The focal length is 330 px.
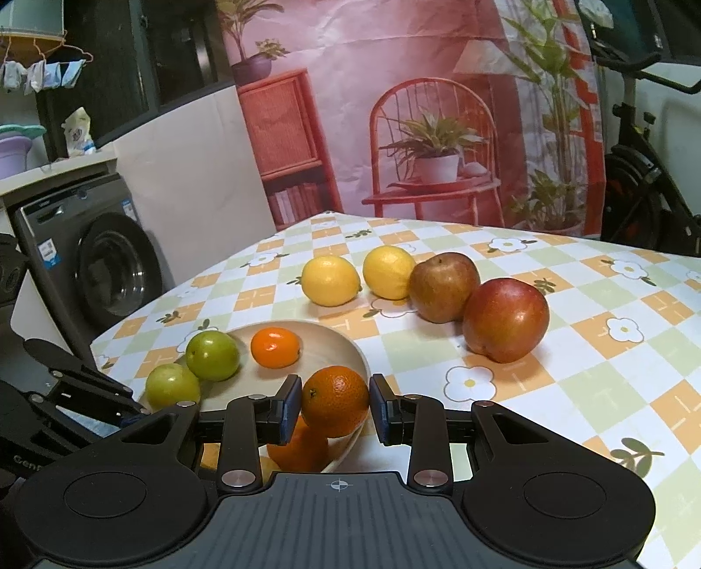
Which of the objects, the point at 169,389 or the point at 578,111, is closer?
the point at 169,389

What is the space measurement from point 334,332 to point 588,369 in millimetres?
207

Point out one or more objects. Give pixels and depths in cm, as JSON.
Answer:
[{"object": "browner apple", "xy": [445, 286], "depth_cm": 25.8}, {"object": "red apple", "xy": [506, 319], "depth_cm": 19.8}]

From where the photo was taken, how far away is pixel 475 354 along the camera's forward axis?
9.48 inches

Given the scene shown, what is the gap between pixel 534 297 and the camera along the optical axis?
19.7 cm

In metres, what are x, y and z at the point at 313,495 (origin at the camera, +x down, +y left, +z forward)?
(0.033, 0.004, 0.051)

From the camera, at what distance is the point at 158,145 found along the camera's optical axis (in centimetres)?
108.2

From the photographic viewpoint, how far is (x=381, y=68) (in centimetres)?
74.2

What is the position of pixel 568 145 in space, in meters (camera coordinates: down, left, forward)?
(-0.559, -0.810, 0.822)

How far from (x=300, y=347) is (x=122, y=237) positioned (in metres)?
1.15

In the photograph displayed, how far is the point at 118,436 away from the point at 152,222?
4.732 ft

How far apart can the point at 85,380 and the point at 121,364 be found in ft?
0.69

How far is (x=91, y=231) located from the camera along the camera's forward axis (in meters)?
0.86

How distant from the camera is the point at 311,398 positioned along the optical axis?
14.2 cm

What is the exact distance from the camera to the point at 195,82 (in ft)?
3.55

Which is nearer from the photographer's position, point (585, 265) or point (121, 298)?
point (585, 265)

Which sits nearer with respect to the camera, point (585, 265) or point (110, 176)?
point (585, 265)

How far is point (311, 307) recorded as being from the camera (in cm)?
36.9
